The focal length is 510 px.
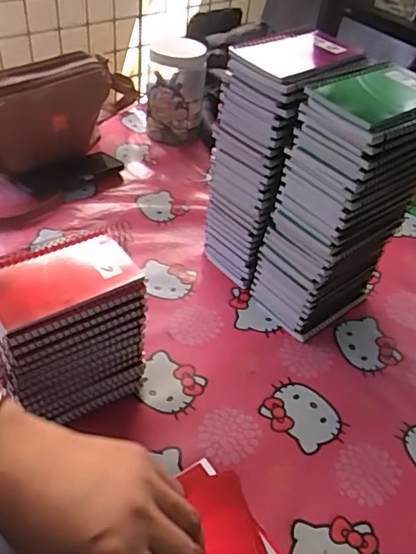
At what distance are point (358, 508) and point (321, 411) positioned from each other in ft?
0.343

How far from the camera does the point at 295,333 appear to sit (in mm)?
636

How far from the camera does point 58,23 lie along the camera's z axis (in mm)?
883

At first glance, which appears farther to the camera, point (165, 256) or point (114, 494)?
point (165, 256)

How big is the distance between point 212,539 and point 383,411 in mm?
308

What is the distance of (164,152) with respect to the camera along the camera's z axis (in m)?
0.936

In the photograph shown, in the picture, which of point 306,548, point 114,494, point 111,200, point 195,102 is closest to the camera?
point 114,494

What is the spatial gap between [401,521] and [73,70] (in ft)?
2.478

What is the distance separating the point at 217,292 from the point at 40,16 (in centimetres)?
57.0

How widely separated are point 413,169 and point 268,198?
0.497ft

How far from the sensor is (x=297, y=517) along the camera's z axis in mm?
479

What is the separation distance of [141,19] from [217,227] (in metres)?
0.527

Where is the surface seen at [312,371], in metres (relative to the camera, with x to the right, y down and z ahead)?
(0.121, 0.111, 0.600)

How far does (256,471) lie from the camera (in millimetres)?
508

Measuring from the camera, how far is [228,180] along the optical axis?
0.627 meters

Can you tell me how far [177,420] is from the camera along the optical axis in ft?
1.769

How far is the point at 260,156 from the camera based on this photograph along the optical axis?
56.8 cm

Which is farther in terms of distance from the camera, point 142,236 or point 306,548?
point 142,236

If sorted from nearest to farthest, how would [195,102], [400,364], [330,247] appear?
[330,247], [400,364], [195,102]

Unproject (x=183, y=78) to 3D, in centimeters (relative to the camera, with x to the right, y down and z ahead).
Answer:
(-4.3, -33.5, 87.8)

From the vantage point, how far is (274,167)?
0.564 metres

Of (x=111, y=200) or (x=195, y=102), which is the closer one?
(x=111, y=200)

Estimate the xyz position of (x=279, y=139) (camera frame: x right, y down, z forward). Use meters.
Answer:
(0.074, -0.142, 0.539)
